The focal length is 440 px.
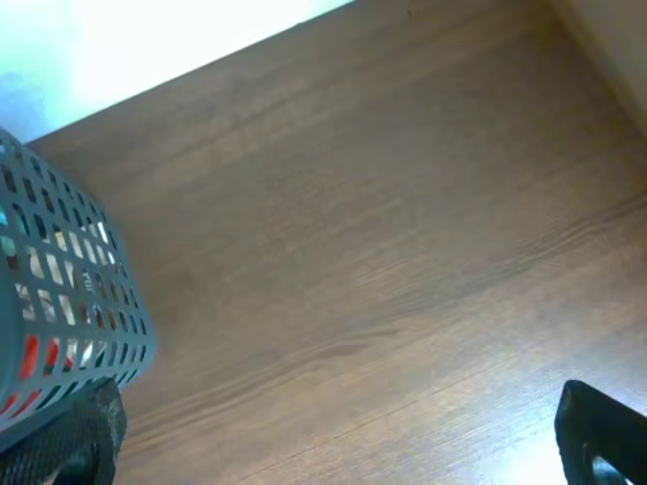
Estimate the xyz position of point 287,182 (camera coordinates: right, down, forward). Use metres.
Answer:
(-0.043, -0.074, 0.543)

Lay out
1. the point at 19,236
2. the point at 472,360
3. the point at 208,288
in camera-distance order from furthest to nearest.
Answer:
the point at 208,288 → the point at 472,360 → the point at 19,236

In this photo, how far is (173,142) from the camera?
1.878 ft

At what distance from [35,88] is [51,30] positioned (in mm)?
87

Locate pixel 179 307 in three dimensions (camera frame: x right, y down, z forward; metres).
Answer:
(-0.166, 0.076, 0.515)

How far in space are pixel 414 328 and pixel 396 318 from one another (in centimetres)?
2.2

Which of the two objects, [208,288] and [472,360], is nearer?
[472,360]

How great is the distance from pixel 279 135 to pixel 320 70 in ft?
0.35

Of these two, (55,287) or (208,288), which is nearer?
(55,287)

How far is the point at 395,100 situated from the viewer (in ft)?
1.83

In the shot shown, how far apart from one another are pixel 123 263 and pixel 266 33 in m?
0.35

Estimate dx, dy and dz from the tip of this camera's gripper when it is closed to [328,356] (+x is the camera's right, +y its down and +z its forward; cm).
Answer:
(0.2, 9.2, 39.0)

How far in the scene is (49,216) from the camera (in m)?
0.36

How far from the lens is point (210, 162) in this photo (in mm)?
560

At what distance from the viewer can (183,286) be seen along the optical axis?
1.710ft

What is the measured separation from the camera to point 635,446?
0.07 metres

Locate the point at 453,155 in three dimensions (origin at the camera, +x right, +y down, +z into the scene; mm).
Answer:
(160, -107, 531)

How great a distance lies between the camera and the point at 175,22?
52.3cm

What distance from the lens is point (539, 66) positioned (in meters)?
0.55

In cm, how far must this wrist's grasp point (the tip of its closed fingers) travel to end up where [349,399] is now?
40.1

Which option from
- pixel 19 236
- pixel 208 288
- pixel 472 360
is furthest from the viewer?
pixel 208 288

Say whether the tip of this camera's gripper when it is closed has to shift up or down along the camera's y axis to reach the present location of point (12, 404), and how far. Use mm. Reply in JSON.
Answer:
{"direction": "down", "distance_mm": 51}

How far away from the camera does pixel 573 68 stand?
54.6 centimetres

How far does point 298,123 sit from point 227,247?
0.18 metres

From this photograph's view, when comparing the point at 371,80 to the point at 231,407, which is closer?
the point at 231,407

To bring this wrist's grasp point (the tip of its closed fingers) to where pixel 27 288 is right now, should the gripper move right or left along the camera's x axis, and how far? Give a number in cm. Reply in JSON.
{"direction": "left", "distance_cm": 18.6}

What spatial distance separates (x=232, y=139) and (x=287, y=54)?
0.14m
